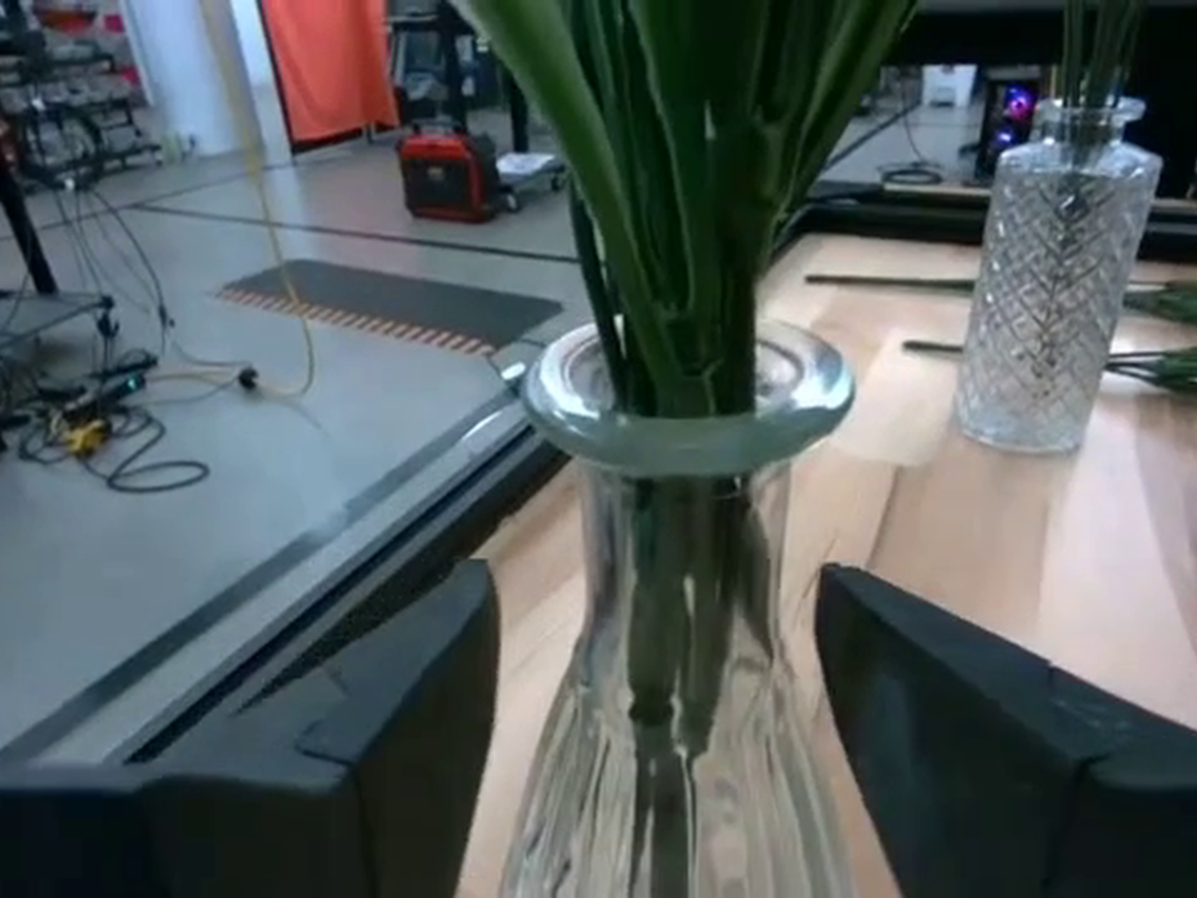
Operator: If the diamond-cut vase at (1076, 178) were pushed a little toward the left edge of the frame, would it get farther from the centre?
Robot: no
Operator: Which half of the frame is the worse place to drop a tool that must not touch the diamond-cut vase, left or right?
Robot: right
